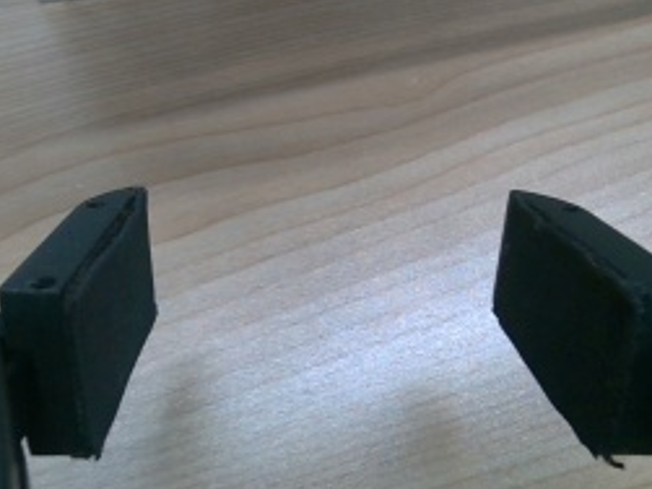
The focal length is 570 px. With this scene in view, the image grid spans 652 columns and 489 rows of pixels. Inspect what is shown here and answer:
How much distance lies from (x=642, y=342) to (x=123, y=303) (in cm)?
7.4

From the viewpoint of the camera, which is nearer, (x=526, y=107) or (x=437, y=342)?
(x=437, y=342)

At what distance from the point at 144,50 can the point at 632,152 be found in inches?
5.96

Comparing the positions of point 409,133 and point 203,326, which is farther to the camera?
point 409,133

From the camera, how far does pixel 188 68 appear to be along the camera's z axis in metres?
0.174

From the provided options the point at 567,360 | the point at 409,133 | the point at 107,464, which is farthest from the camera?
the point at 409,133

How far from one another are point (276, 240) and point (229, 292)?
1.9 centimetres

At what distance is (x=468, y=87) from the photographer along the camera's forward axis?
0.581 feet

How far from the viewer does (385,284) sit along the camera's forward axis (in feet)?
0.462

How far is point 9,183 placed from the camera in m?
0.148

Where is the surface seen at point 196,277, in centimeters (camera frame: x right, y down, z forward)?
(-3.2, 0.8, 13.8)

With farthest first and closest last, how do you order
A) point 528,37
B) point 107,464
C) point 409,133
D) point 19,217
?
point 528,37
point 409,133
point 19,217
point 107,464

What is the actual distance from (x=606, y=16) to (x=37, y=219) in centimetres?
19.5

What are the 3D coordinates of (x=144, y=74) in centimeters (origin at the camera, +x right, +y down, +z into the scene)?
(-5.7, -5.3, 17.1)

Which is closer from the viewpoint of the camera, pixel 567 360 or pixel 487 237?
pixel 567 360

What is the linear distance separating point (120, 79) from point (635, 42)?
0.553 feet

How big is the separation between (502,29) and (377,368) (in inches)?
4.99

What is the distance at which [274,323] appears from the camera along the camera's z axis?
0.439ft

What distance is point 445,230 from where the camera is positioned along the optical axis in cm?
15.0

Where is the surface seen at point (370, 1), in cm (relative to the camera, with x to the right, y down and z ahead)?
(1.5, -8.4, 19.5)

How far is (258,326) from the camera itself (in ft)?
0.437

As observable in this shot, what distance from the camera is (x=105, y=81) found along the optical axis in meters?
0.169

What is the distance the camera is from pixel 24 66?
0.557ft
